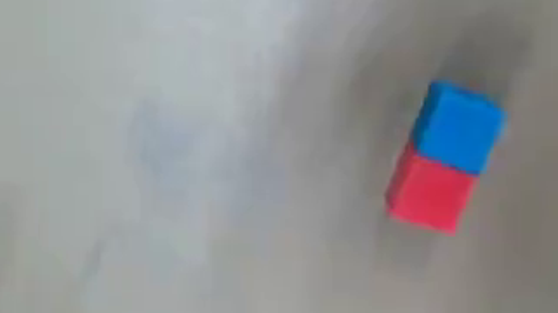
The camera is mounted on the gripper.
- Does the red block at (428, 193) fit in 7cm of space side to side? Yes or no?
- Yes.
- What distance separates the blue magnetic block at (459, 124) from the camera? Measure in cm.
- Looks like 33.7cm.
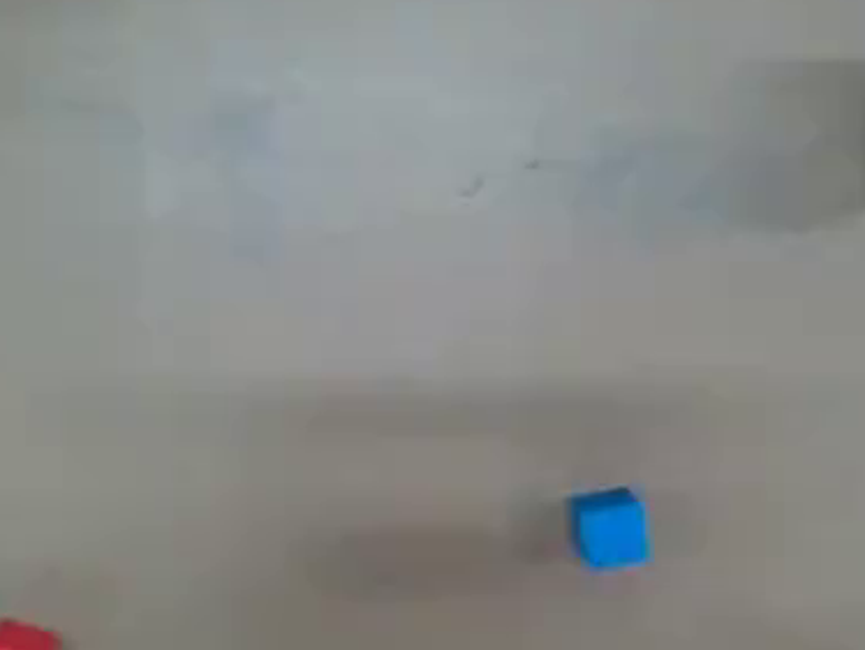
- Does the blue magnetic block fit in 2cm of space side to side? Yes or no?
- No.
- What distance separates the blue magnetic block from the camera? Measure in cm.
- Looks like 50.7cm.
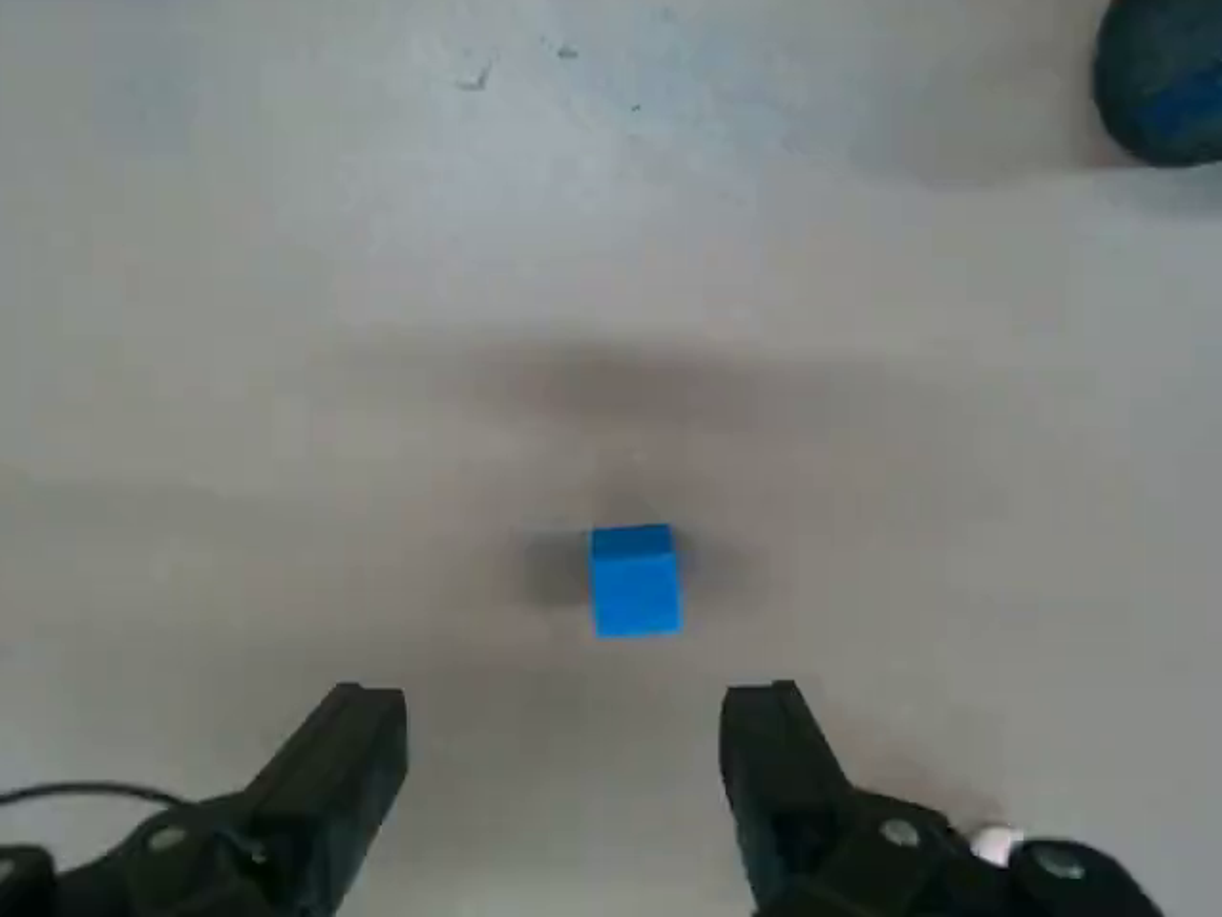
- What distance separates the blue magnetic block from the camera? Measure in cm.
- Looks like 29.9cm.
